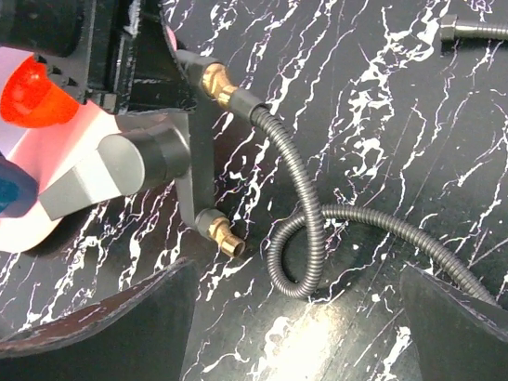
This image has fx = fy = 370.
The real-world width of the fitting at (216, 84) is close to 2.1 cm.
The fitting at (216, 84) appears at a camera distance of 27.8 cm.
